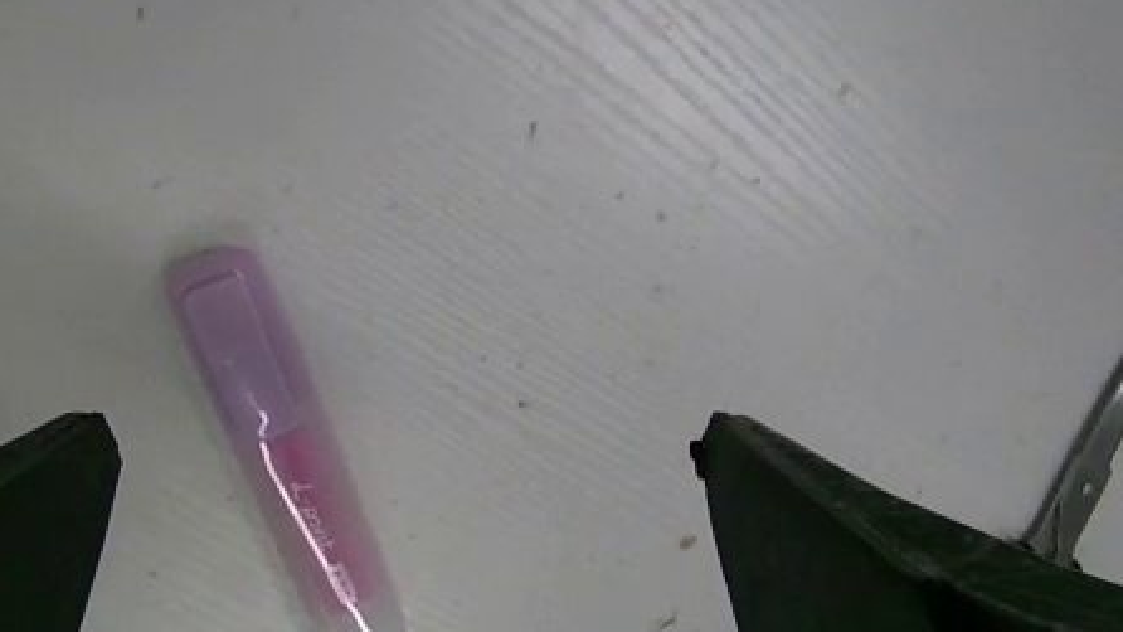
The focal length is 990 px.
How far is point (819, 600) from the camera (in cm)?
10.5
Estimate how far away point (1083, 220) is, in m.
0.297
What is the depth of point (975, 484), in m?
0.313
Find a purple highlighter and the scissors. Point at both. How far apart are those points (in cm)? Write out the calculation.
Purple highlighter: at (227, 308), depth ≈ 23.5 cm
Scissors: at (1056, 530), depth ≈ 32.0 cm
Gap across the image ≈ 26.2 cm
Depth gap = 32.0 - 23.5 = 8.5 cm
Straight-line distance = √(gap across the image² + depth gap²) = √(26.2² + 8.5²) = 27.5 cm
